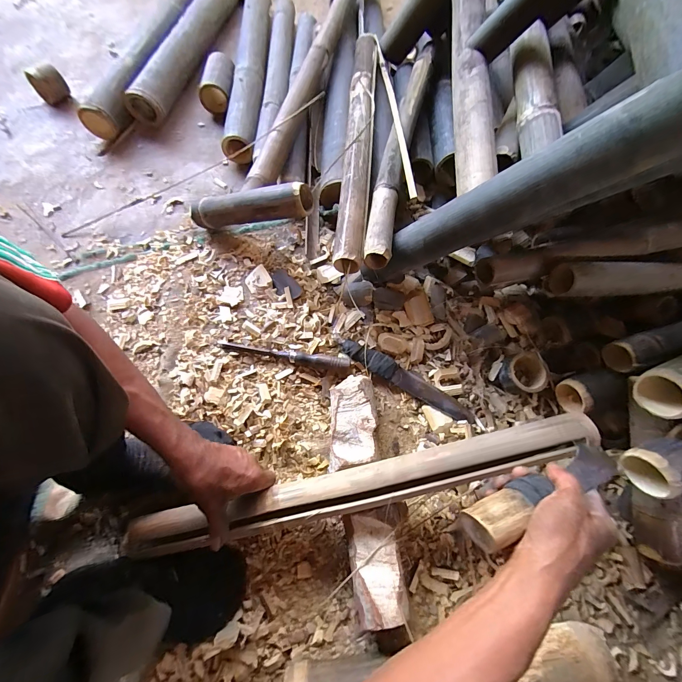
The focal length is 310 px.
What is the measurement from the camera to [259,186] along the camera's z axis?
58.3 cm

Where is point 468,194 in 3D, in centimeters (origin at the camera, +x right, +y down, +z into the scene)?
(18.2, -21.1, 45.1)

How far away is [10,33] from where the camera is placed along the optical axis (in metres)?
0.880

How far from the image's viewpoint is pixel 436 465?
16.93 inches

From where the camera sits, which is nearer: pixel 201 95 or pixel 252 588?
pixel 252 588

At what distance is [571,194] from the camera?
1.205ft

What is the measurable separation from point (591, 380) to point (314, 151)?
733 mm

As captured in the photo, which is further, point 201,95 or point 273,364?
point 201,95

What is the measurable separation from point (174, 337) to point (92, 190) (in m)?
0.435

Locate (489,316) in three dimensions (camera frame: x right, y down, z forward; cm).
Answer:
(28.9, -4.7, 61.3)

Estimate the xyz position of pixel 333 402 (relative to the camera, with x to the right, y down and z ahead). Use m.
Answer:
(-0.013, 0.101, 0.519)

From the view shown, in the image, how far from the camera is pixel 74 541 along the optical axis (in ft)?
1.525

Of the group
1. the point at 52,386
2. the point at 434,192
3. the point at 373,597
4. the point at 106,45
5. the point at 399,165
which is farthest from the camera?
the point at 106,45

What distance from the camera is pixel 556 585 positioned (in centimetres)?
25.7

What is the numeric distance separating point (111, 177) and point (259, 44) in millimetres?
523

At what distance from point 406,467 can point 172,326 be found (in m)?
0.478

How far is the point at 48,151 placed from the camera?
2.402ft

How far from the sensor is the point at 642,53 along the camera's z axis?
31.6 cm

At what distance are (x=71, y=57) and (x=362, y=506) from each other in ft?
4.309

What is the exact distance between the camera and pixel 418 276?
24.99 inches

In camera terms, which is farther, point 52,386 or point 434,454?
point 434,454

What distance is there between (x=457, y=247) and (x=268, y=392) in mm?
396

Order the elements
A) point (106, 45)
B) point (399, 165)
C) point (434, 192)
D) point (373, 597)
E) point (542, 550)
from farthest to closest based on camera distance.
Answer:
1. point (106, 45)
2. point (434, 192)
3. point (399, 165)
4. point (373, 597)
5. point (542, 550)
